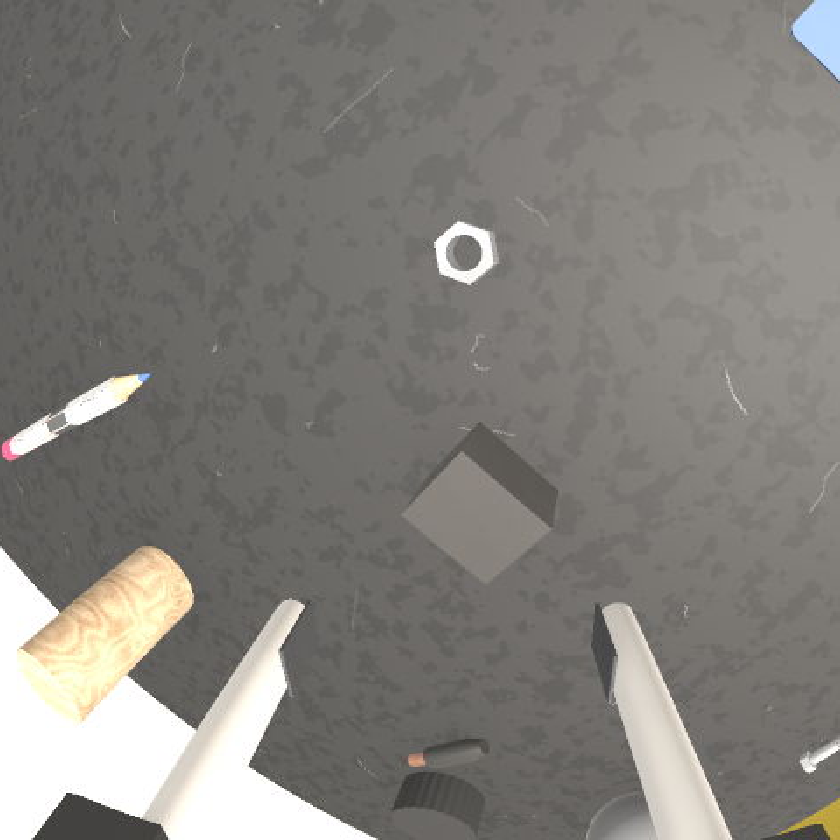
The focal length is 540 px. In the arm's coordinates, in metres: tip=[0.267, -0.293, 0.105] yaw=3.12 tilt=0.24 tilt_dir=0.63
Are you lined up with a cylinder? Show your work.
Cylinder: pixel (105, 632)
Going straight down, the gripper lands at: (477, 561)
Offset right in the picture ≈ -0.120 m
Offset up in the picture ≈ -0.025 m
Picture right, in the arm's axes = (cos(yaw), sin(yaw)) = (cos(3.12), sin(3.12)) = (-1.000, 0.022)
Picture up, in the arm's axes = (-sin(yaw), cos(yaw)) = (-0.022, -1.000)
Move = offset right * picture right + offset up * picture up = -0.120 * (-1.000, 0.022) + (-0.025) * (-0.022, -1.000) = (0.121, 0.022) m
New position = tip + move = (0.267, -0.293) + (0.121, 0.022) = (0.388, -0.271) m
Distance to move = sqrt(0.121^2 + 0.022^2) = 0.123 m
Lined up (within 0.02 m)? 0.123 >= 0.02, so no
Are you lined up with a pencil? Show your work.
Pencil: pixel (74, 413)
Going straight down, the gripper lands at: (477, 561)
Offset right in the picture ≈ -0.151 m
Offset up in the picture ≈ 0.041 m
Picture right, in the arm's axes = (cos(yaw), sin(yaw)) = (cos(3.12), sin(3.12)) = (-1.000, 0.022)
Picture up, in the arm's axes = (-sin(yaw), cos(yaw)) = (-0.022, -1.000)
Move = offset right * picture right + offset up * picture up = -0.151 * (-1.000, 0.022) + 0.041 * (-0.022, -1.000) = (0.150, -0.044) m
New position = tip + move = (0.267, -0.293) + (0.150, -0.044) = (0.417, -0.337) m
Distance to move = sqrt(0.150^2 + (-0.044)^2) = 0.156 m
Lined up (within 0.02 m)? 0.156 >= 0.02, so no
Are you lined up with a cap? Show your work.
Cap: pixel (438, 807)
Going straight down, the gripper lands at: (477, 561)
Offset right in the picture ≈ -0.015 m
Offset up in the picture ≈ -0.119 m
Picture right, in the arm's axes = (cos(yaw), sin(yaw)) = (cos(3.12), sin(3.12)) = (-1.000, 0.022)
Picture up, in the arm's axes = (-sin(yaw), cos(yaw)) = (-0.022, -1.000)
Move = offset right * picture right + offset up * picture up = -0.015 * (-1.000, 0.022) + (-0.119) * (-0.022, -1.000) = (0.018, 0.119) m
New position = tip + move = (0.267, -0.293) + (0.018, 0.119) = (0.285, -0.174) m
Distance to move = sqrt(0.018^2 + 0.119^2) = 0.120 m
Lined up (within 0.02 m)? 0.120 >= 0.02, so no
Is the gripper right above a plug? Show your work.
Plug: pixel (450, 753)
Going straight down, the gripper lands at: (477, 561)
Offset right in the picture ≈ -0.011 m
Offset up in the picture ≈ -0.089 m
Picture right, in the arm's axes = (cos(yaw), sin(yaw)) = (cos(3.12), sin(3.12)) = (-1.000, 0.022)
Picture up, in the arm's axes = (-sin(yaw), cos(yaw)) = (-0.022, -1.000)
Move = offset right * picture right + offset up * picture up = -0.011 * (-1.000, 0.022) + (-0.089) * (-0.022, -1.000) = (0.013, 0.089) m
New position = tip + move = (0.267, -0.293) + (0.013, 0.089) = (0.280, -0.204) m
Distance to move = sqrt(0.013^2 + 0.089^2) = 0.090 m
Lined up (within 0.02 m)? 0.090 >= 0.02, so no
